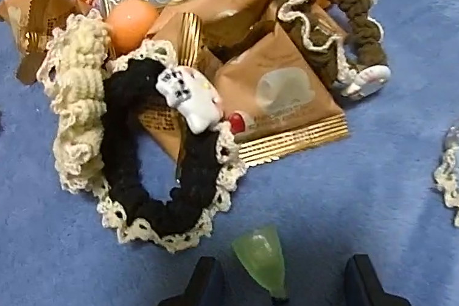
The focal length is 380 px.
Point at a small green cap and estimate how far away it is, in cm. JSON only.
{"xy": [263, 258], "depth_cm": 12.3}
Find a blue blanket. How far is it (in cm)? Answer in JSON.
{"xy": [447, 17], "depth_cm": 19.5}
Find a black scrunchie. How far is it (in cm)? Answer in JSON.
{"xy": [166, 169], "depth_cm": 14.1}
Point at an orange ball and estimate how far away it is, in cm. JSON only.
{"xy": [129, 24], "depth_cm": 13.1}
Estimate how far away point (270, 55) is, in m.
0.118
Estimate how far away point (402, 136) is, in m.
0.154
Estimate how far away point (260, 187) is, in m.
0.139
